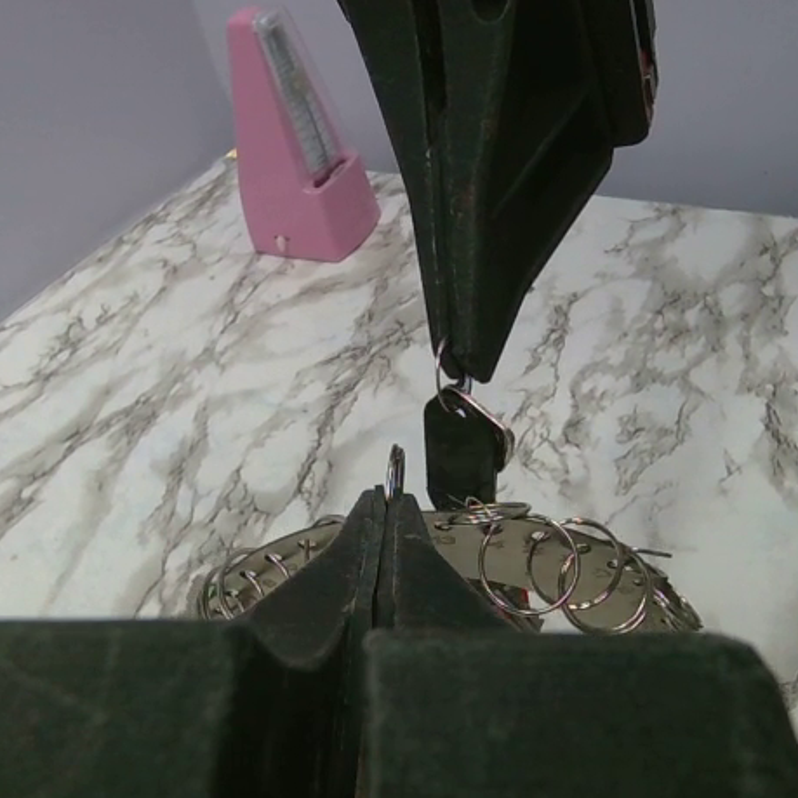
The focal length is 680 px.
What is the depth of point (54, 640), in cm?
3.3
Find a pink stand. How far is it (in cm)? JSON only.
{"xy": [299, 218], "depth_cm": 61.3}
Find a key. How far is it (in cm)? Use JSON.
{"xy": [470, 444], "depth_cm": 16.8}
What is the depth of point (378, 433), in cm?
46.7
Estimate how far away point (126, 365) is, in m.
0.569
